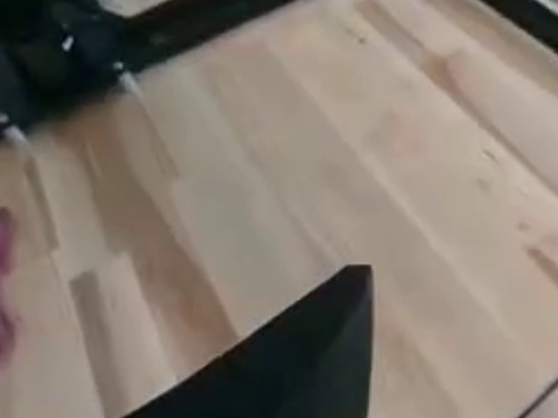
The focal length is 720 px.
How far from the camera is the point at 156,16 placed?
2.440 ft

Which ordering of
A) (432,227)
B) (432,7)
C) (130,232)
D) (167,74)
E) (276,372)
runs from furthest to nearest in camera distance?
(167,74), (432,7), (130,232), (432,227), (276,372)

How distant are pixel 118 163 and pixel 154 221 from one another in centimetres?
8.3

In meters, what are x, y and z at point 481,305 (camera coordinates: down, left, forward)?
(0.058, -0.120, 0.418)

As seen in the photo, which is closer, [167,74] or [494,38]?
[494,38]

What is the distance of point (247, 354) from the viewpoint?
0.08m

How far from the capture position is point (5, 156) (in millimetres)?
676

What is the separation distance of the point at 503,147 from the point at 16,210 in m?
0.38

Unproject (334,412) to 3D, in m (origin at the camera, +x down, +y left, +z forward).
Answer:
(0.023, -0.007, 0.082)

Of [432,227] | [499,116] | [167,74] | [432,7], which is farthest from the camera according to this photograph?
[167,74]

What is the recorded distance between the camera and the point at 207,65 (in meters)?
0.68

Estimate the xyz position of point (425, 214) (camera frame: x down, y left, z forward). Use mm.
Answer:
(4, -99, 478)

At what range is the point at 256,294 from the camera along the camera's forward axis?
483mm

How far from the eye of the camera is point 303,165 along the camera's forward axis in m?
0.55

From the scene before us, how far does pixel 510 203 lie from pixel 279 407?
16.68 inches

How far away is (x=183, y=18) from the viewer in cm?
72.7

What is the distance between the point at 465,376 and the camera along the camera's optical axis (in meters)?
0.39

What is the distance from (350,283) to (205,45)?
0.63 meters

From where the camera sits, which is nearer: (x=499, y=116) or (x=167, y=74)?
(x=499, y=116)

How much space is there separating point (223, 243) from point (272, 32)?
0.817ft

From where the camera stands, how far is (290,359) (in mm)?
75

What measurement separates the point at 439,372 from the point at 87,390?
0.22 meters
